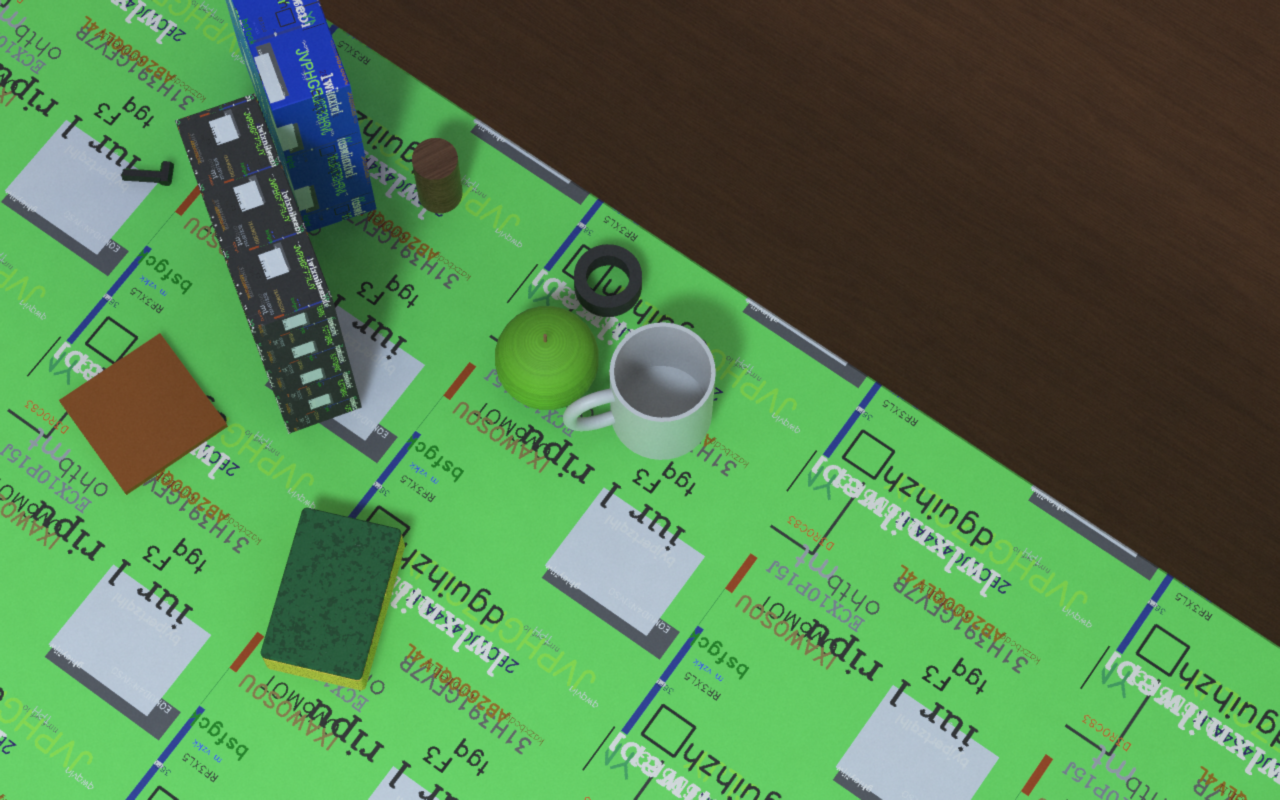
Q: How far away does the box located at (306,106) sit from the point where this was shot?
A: That's 6.1 feet.
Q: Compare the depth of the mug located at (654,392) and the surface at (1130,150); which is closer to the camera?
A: The mug located at (654,392) is the nearer one.
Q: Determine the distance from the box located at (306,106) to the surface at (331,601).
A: ~1.1 feet
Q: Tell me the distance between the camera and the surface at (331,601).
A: 6.2 feet, roughly.
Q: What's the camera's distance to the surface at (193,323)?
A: Close to 6.6 feet.
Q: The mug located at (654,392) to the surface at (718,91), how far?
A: approx 3.5 feet
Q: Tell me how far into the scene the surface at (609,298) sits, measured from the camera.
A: Estimated at 6.6 feet.
